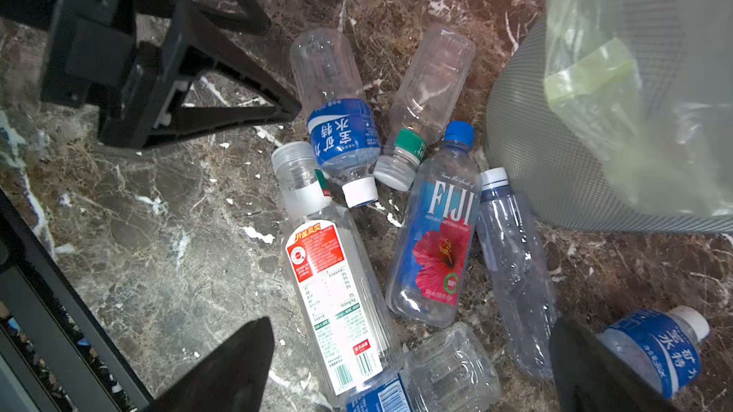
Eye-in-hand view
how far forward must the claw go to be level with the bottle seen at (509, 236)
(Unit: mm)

156

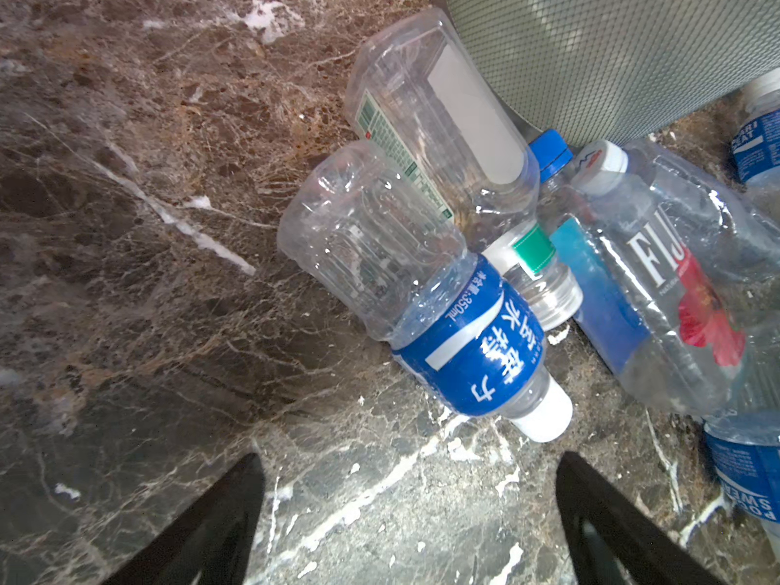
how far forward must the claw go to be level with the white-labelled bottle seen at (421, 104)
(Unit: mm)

114

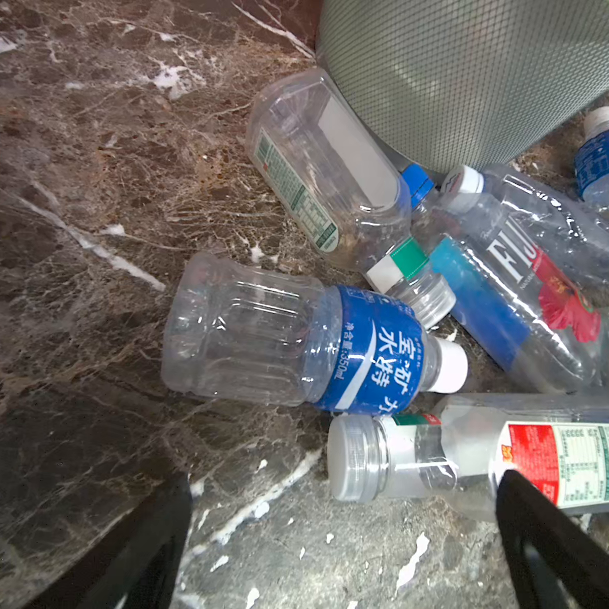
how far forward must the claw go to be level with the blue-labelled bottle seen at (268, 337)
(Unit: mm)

65

